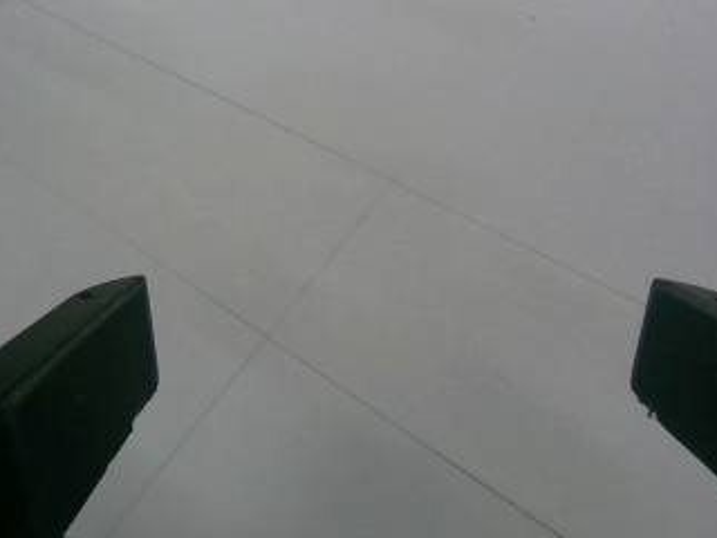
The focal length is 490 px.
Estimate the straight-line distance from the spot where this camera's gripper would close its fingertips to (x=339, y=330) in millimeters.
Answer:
84

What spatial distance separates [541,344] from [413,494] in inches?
2.89

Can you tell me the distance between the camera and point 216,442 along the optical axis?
17.6cm

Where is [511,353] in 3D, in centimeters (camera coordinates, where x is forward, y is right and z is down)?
(18.6, 5.8, 3.2)

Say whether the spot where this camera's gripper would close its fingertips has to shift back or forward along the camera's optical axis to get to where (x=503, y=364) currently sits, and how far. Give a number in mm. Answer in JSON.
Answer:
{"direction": "forward", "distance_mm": 72}

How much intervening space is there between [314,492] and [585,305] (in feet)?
0.409

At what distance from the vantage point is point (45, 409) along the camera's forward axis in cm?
6.0

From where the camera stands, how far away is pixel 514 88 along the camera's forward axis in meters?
0.252

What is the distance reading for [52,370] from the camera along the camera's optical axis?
0.202 ft

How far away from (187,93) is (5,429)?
245mm

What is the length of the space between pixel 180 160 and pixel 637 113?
0.742ft

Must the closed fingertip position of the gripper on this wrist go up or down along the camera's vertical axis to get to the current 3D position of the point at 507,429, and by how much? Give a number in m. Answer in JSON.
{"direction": "down", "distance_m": 0.048}

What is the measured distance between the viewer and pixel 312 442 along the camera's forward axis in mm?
175

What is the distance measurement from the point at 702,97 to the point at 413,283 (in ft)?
0.576

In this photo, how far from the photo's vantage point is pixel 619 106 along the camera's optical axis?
242mm

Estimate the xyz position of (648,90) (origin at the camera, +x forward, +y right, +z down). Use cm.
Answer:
(24.5, 14.5, -8.9)

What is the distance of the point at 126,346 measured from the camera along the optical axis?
80 millimetres

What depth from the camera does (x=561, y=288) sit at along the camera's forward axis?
7.79 inches

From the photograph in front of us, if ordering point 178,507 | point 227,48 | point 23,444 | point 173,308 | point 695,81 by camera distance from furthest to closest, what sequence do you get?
point 227,48, point 695,81, point 173,308, point 178,507, point 23,444

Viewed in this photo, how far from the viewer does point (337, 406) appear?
18.1cm

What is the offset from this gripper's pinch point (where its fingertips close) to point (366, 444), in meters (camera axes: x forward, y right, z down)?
(0.061, -0.003, 0.054)

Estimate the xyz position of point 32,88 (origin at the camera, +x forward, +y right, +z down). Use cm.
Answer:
(27.4, -18.8, -10.4)

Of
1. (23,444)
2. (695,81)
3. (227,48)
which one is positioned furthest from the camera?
(227,48)

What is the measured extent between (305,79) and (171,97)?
7.5 centimetres

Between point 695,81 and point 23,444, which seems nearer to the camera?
point 23,444

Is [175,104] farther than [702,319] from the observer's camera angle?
Yes

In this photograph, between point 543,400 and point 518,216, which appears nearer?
point 543,400
